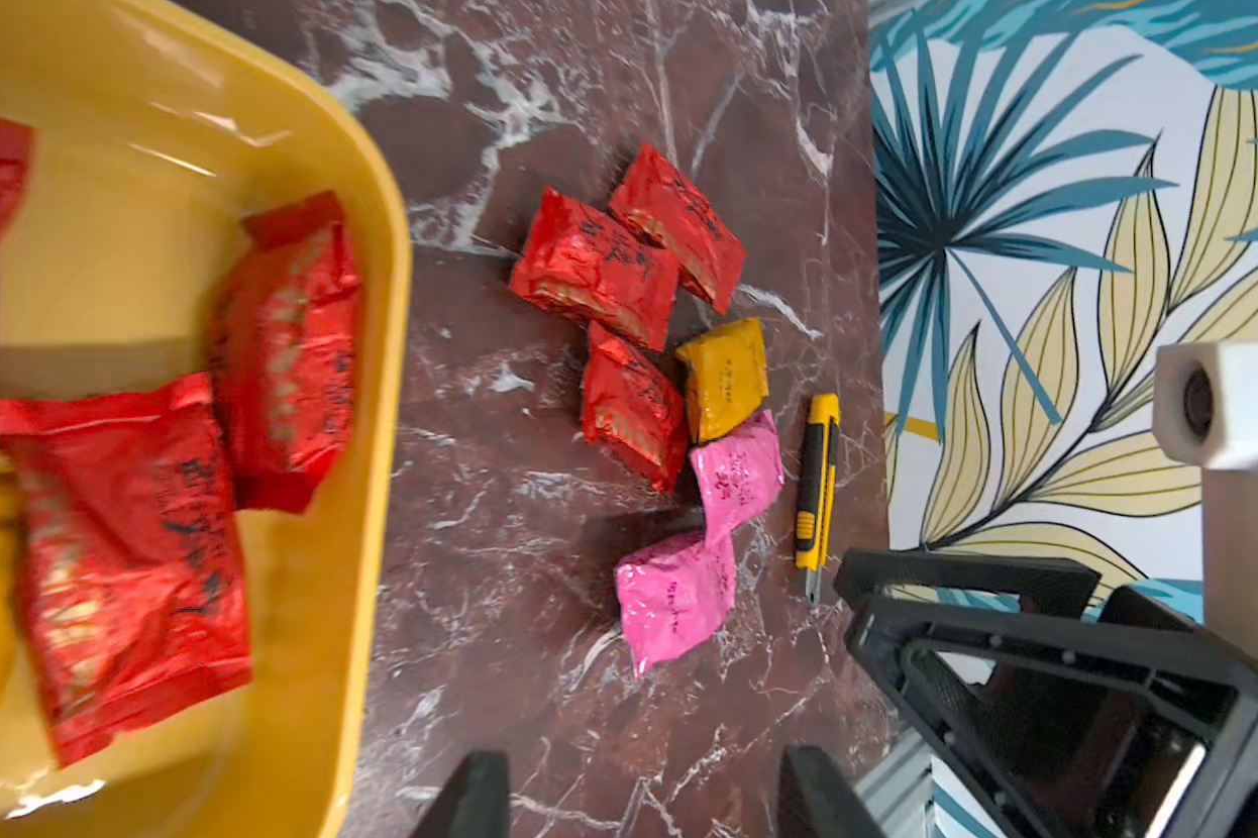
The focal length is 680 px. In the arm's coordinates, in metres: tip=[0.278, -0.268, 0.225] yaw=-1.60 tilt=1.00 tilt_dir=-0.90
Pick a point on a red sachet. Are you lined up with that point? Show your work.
Red sachet: at (135, 590)
Going straight down, the gripper lands at: (200, 613)
Offset right in the picture ≈ -0.018 m
Offset up in the picture ≈ 0.008 m
Picture right, in the arm's axes = (cos(yaw), sin(yaw)) = (cos(-1.60), sin(-1.60)) = (-0.029, -1.000)
Picture up, in the arm's axes = (-sin(yaw), cos(yaw)) = (1.000, -0.029)
Move = offset right × picture right + offset up × picture up = -0.018 × (-0.029, -1.000) + 0.008 × (1.000, -0.029) = (0.009, 0.018) m
Target = tip + move = (0.278, -0.268) + (0.009, 0.018) = (0.287, -0.250) m
Distance to move = √(0.009² + 0.018²) = 0.02012 m
Lined up (within 0.02 m)? 0.02012 ≥ 0.02, so no
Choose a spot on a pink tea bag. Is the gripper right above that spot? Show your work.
Pink tea bag: at (680, 578)
Going straight down, the gripper lands at: (200, 613)
Offset right in the picture ≈ 0.227 m
Offset up in the picture ≈ -0.014 m (as if seen from straight overhead; perspective puts the point's pixel above the landing spot)
Picture right, in the arm's axes = (cos(yaw), sin(yaw)) = (cos(-1.60), sin(-1.60)) = (-0.029, -1.000)
Picture up, in the arm's axes = (-sin(yaw), cos(yaw)) = (1.000, -0.029)
Move = offset right × picture right + offset up × picture up = 0.227 × (-0.029, -1.000) + (-0.014) × (1.000, -0.029) = (-0.021, -0.227) m
Target = tip + move = (0.278, -0.268) + (-0.021, -0.227) = (0.257, -0.495) m
Distance to move = √((-0.021)² + (-0.227)²) = 0.228 m
Lined up (within 0.02 m)? 0.228 ≥ 0.02, so no
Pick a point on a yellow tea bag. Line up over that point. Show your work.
Yellow tea bag: at (721, 358)
Going straight down, the gripper lands at: (200, 613)
Offset right in the picture ≈ 0.265 m
Offset up in the picture ≈ 0.103 m
Picture right, in the arm's axes = (cos(yaw), sin(yaw)) = (cos(-1.60), sin(-1.60)) = (-0.029, -1.000)
Picture up, in the arm's axes = (-sin(yaw), cos(yaw)) = (1.000, -0.029)
Move = offset right × picture right + offset up × picture up = 0.265 × (-0.029, -1.000) + 0.103 × (1.000, -0.029) = (0.095, -0.268) m
Target = tip + move = (0.278, -0.268) + (0.095, -0.268) = (0.373, -0.536) m
Distance to move = √(0.095² + (-0.268)²) = 0.284 m
Lined up already (within 0.02 m)? 0.284 ≥ 0.02, so no
